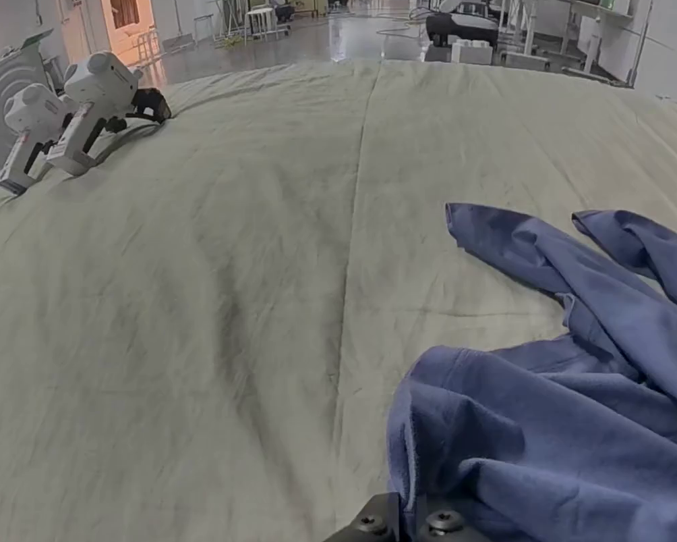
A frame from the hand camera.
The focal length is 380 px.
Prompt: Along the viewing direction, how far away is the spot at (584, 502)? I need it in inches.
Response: About 4.5 inches.

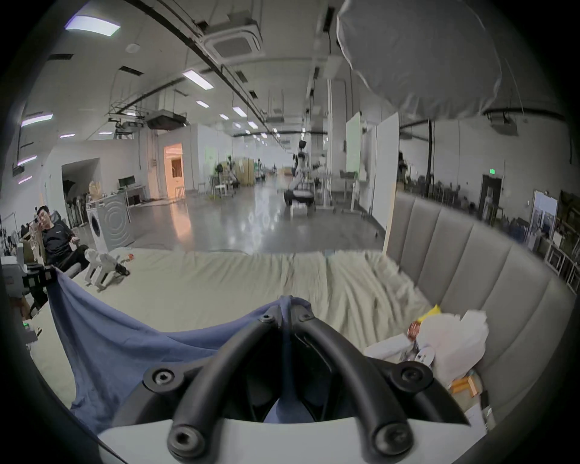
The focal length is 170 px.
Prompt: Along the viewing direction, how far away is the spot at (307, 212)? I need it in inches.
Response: About 133.4 inches.

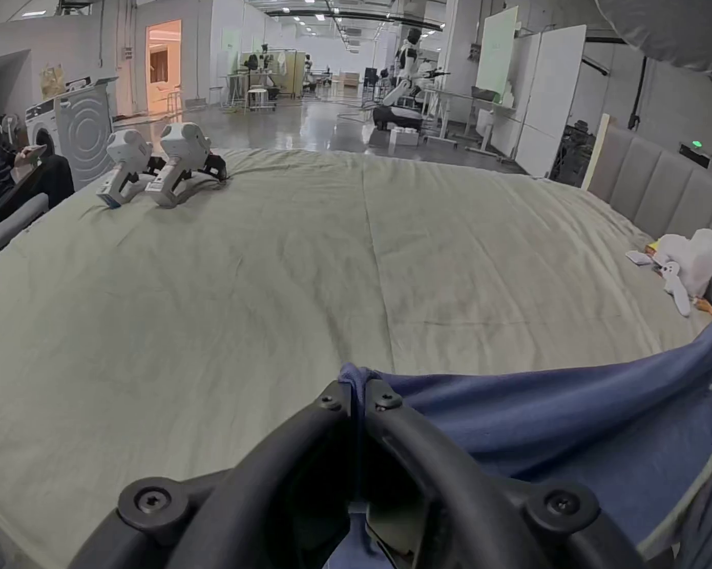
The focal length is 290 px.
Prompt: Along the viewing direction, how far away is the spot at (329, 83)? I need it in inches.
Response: About 216.8 inches.

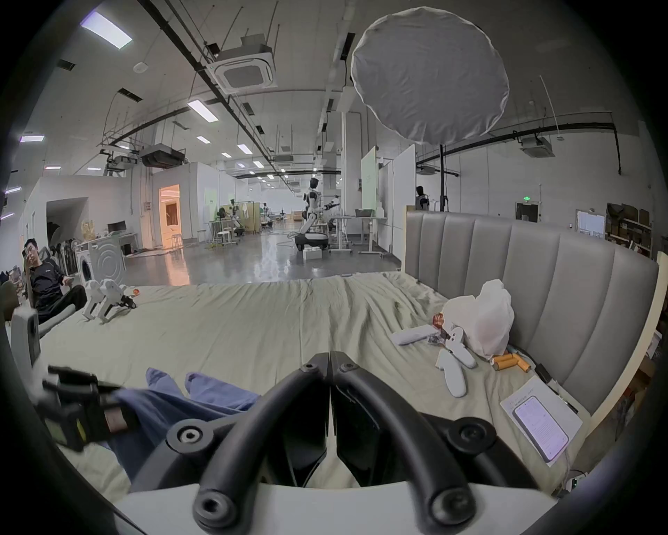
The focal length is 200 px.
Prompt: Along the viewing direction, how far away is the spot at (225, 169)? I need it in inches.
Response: About 255.1 inches.

